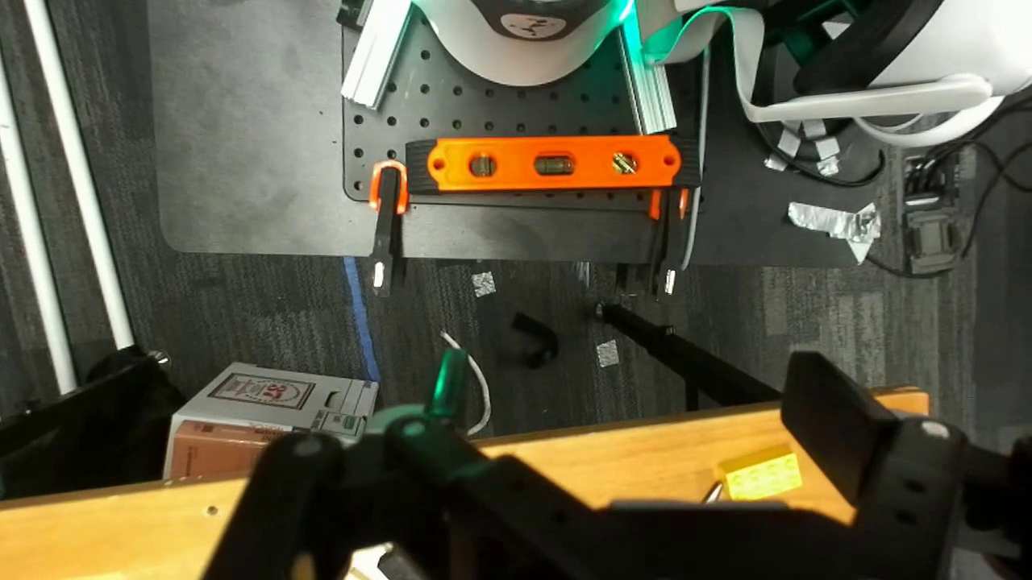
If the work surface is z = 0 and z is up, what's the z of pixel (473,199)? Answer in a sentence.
It's 0.0 cm up.

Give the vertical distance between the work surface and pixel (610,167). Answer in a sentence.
It's 2.1 cm up.

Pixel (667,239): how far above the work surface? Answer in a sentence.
Its height is 0.0 cm.

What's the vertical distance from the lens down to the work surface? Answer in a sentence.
It's 50.6 cm up.

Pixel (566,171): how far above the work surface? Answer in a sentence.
Its height is 1.6 cm.

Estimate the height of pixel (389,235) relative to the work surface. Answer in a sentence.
It's 3.0 cm up.

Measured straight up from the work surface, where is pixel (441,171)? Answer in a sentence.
It's 1.6 cm up.

